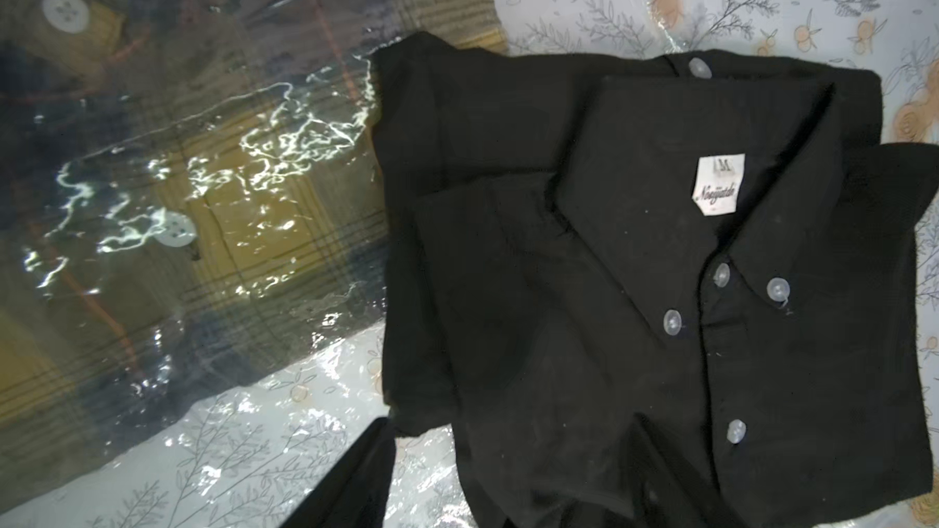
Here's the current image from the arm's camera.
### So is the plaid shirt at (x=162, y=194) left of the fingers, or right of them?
left

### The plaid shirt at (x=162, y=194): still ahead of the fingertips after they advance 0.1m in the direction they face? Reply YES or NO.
NO

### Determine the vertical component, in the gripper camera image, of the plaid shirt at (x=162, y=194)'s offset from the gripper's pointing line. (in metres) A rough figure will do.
up by 0.04

